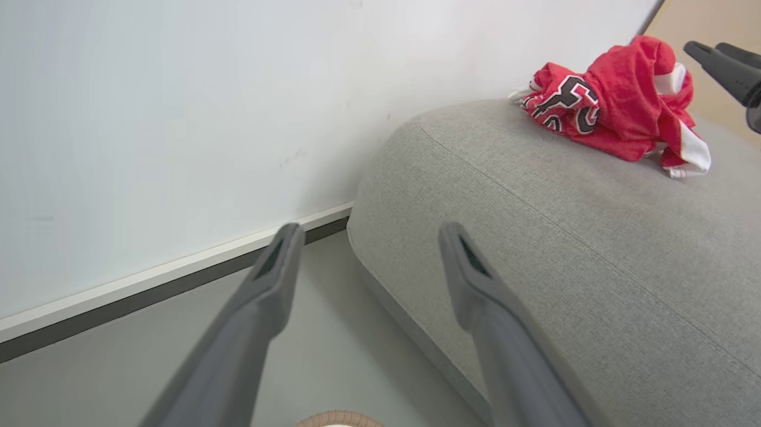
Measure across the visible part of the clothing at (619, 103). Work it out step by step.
Physical size ~ 13.0 cm
Edge pixels: (602, 151), (645, 36)
Apparent size = sqrt((645 - 602)**2 + (151 - 36)**2) = 123 px
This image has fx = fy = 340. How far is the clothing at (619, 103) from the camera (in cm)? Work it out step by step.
Depth = focal length * physical size / apparent size = 340 * 13.0 / 123 = 35.9 cm
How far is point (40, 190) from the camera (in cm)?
32.0
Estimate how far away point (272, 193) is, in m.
0.53
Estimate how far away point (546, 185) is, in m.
0.35
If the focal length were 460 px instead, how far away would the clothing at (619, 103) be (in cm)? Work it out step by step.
Depth = focal length * physical size / apparent size = 460 * 13.0 / 123 = 48.6 cm
